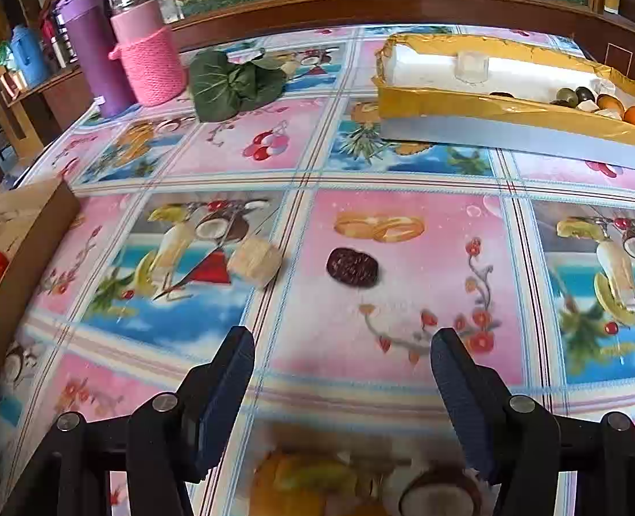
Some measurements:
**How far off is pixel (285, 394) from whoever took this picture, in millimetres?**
157 mm

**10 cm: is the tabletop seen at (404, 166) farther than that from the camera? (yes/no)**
yes

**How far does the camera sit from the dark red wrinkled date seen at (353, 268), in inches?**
7.2 in

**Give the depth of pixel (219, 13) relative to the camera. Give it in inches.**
41.2 in

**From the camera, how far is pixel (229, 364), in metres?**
0.097 m

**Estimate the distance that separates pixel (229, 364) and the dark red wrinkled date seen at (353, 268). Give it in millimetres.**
100 mm

